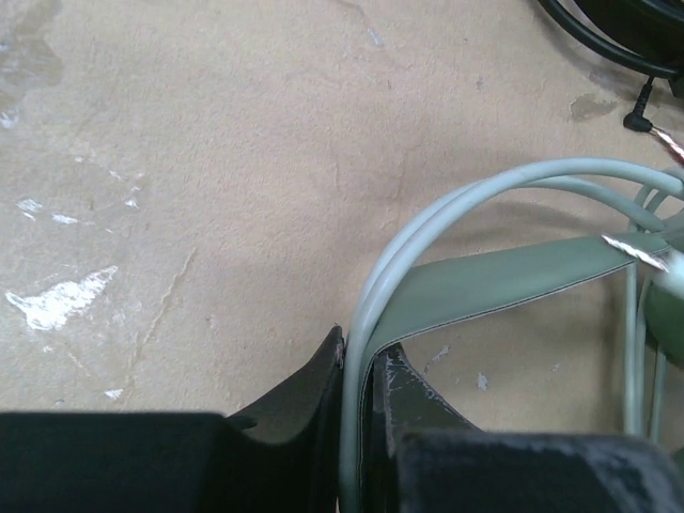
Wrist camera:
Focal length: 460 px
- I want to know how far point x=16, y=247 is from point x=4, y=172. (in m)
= 0.025
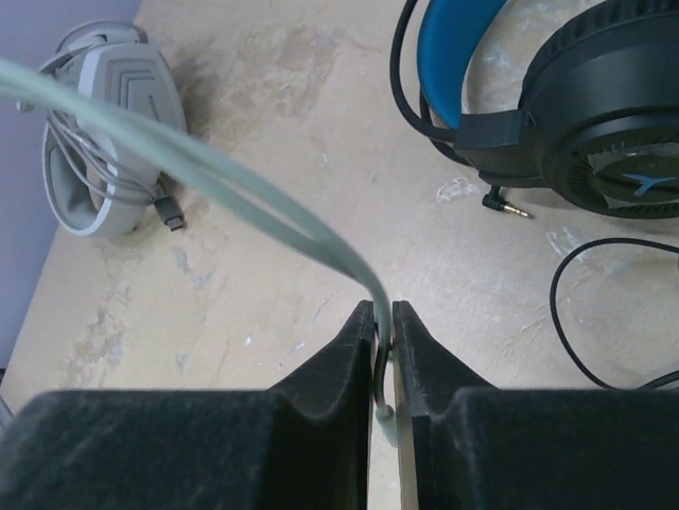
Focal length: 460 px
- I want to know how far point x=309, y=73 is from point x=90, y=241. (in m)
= 0.343
